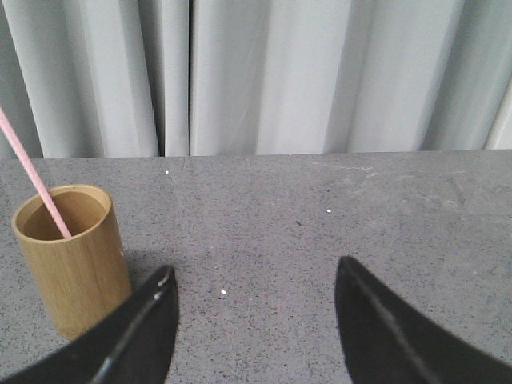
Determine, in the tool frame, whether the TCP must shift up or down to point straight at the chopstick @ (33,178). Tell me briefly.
Move down.
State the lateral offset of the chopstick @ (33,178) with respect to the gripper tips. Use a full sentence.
In the left-right direction, the chopstick @ (33,178) is displaced from the claw by 7.8 in to the left.
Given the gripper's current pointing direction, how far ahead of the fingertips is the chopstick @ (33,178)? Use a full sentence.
The gripper's remaining advance to be level with the chopstick @ (33,178) is 9.0 in.
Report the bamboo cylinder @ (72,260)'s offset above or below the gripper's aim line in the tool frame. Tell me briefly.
Shift 3.9 in down.
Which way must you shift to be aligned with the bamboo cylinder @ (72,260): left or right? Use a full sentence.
With respect to the fingers, the bamboo cylinder @ (72,260) is located on the left.
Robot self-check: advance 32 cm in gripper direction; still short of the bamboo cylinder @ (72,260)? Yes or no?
no
